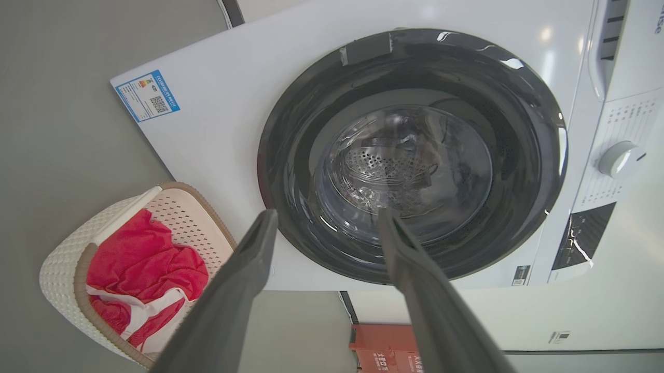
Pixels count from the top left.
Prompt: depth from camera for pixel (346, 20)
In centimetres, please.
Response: About 31.7 centimetres.

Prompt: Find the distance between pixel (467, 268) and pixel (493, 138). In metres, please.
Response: About 0.263 metres.

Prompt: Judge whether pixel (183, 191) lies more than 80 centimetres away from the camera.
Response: No.

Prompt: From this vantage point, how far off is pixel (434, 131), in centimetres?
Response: About 41.3 centimetres.

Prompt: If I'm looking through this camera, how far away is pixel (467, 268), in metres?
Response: About 0.487 metres.

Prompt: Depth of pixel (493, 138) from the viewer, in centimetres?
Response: About 36.4 centimetres.

